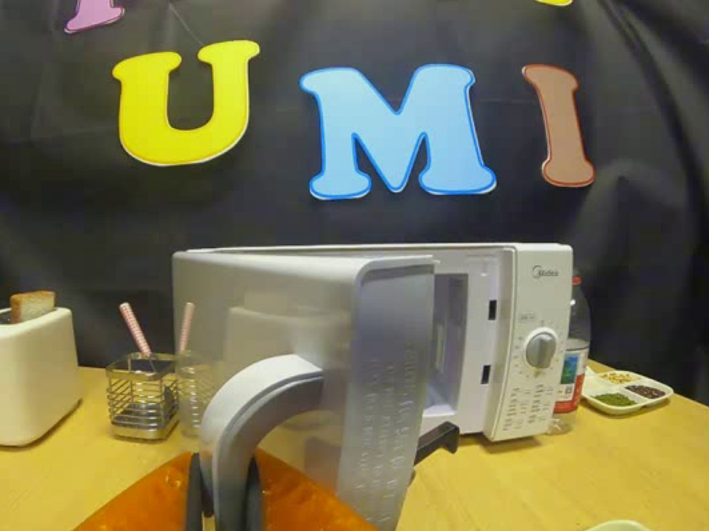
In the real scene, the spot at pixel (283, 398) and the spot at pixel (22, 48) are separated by 1166 mm, point to point.
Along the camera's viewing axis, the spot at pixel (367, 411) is 123 mm out.
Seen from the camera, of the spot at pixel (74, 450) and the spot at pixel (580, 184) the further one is the spot at pixel (580, 184).
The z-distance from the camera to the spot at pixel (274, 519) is 90 mm.
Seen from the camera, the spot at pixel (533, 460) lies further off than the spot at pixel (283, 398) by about 280 mm.
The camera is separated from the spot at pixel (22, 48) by 711 mm.
